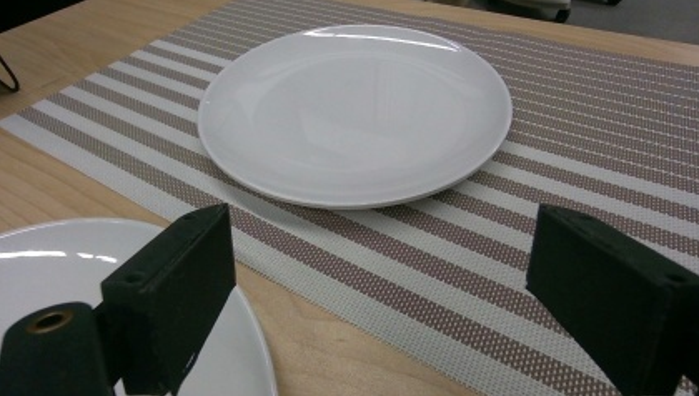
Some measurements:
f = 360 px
### For this image, determine the depth of pixel (383, 42).
A. 15.2 centimeters
B. 29.4 centimeters
B.

### distance camera pixel (240, 378)
A. 24.3 centimeters
B. 6.6 centimeters
C. 12.7 centimeters
C.

### Determine whether pixel (25, 247) is positioned at a distance of less than 30 centimeters from the camera.
A. No
B. Yes
B.

### What's the straight distance from pixel (353, 170) over to pixel (548, 140)?
A. 6.2 centimeters
B. 12.6 centimeters
B.

### How far back from the lens is pixel (353, 170)?
A. 21.2 centimeters
B. 10.1 centimeters
C. 4.8 centimeters
A.

### Let me know the depth of pixel (308, 228).
A. 9.1 centimeters
B. 19.0 centimeters
B.

